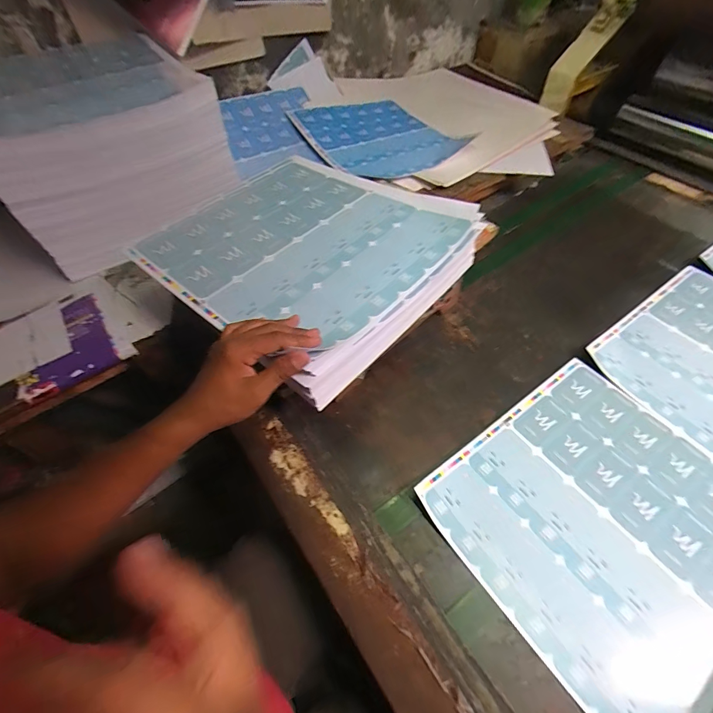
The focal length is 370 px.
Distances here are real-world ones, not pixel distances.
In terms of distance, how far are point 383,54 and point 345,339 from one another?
3.725ft

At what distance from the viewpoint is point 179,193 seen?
699 mm

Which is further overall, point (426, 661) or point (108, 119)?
point (108, 119)

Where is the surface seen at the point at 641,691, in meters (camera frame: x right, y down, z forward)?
(0.308, 0.363, 0.400)

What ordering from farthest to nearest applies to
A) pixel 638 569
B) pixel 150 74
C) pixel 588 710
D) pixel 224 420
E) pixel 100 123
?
pixel 150 74 → pixel 100 123 → pixel 638 569 → pixel 588 710 → pixel 224 420

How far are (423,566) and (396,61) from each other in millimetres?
1367

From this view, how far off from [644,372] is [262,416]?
25.54 inches

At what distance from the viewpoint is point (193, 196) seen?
71.4 centimetres

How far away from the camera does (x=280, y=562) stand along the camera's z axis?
0.53 meters

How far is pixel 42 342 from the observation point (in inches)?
24.25

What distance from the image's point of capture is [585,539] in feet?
1.60

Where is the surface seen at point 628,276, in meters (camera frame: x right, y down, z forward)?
(0.573, -0.168, 0.777)

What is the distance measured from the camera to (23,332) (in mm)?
636

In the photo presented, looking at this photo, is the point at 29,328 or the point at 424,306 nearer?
the point at 424,306

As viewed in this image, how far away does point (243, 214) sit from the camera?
590 mm

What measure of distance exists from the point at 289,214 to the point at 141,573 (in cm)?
55.6

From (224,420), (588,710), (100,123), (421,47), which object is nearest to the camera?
(224,420)

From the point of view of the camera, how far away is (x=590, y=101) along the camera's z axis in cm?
106.7

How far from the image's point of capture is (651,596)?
451 mm

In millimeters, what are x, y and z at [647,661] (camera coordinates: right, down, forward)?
(326, 342, 415)

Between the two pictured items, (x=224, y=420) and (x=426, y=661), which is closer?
(x=224, y=420)

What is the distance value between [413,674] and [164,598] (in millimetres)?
408

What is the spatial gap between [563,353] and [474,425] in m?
0.23
